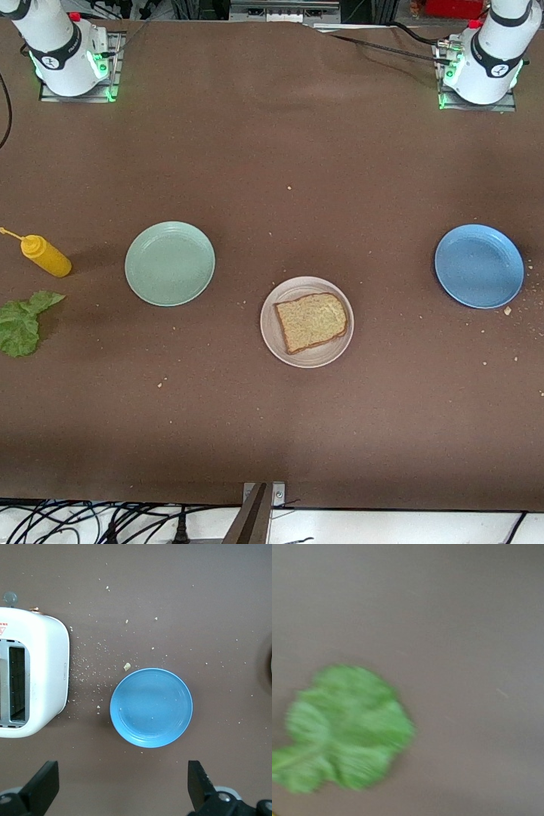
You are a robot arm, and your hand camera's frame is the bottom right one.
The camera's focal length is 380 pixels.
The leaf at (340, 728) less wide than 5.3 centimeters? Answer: No.
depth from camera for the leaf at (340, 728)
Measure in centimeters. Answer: About 38.3 centimeters.
